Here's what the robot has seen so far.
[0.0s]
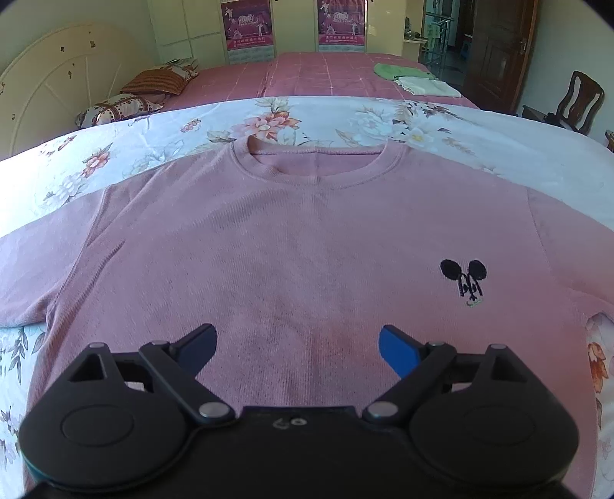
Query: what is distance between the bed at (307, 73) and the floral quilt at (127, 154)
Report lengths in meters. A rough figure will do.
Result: ~1.15 metres
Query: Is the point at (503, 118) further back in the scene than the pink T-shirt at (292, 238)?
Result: yes
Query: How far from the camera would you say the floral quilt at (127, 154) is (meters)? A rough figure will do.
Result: The floral quilt at (127, 154) sits about 0.36 metres away.
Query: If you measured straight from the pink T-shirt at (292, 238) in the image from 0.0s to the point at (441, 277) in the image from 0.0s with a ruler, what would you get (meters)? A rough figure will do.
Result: ~0.13 metres
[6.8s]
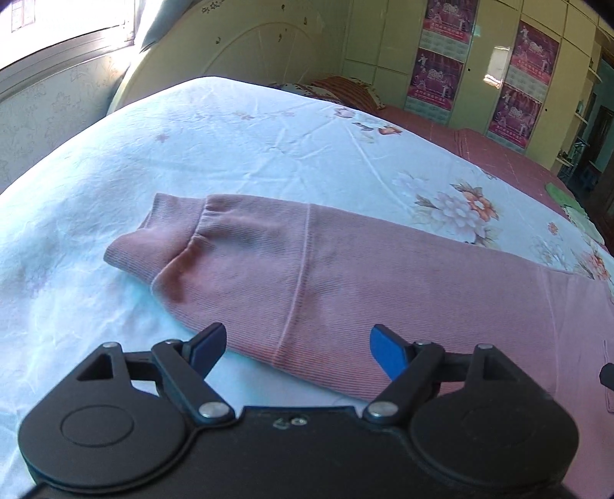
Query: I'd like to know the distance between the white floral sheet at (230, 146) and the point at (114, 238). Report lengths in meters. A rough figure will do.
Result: Around 0.18 metres, point to point.
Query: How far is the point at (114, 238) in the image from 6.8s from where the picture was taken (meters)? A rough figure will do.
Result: It's roughly 0.20 metres from the lens.
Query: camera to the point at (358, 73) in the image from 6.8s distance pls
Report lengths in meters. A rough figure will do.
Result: 2.00 metres from the camera.
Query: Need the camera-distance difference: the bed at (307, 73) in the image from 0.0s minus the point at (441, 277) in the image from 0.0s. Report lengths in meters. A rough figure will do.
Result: Around 0.97 metres deeper.
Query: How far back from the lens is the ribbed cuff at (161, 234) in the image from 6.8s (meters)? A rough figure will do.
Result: About 0.21 metres from the camera.
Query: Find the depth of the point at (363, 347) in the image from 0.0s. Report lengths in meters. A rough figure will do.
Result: I'd say 0.18 metres.
